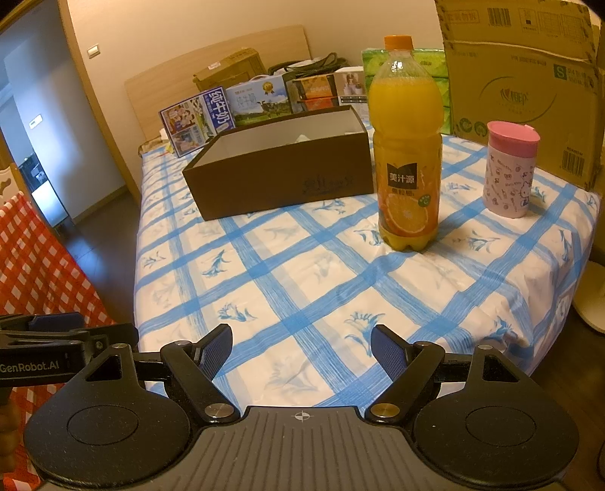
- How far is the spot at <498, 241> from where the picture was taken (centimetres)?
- 33.1cm.
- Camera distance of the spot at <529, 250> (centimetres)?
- 29.8cm.
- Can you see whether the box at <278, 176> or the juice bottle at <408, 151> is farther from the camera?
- The box.
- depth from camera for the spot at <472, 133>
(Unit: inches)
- 22.7in.
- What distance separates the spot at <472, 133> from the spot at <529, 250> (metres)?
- 0.433m.
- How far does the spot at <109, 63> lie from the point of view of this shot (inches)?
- 45.8in.
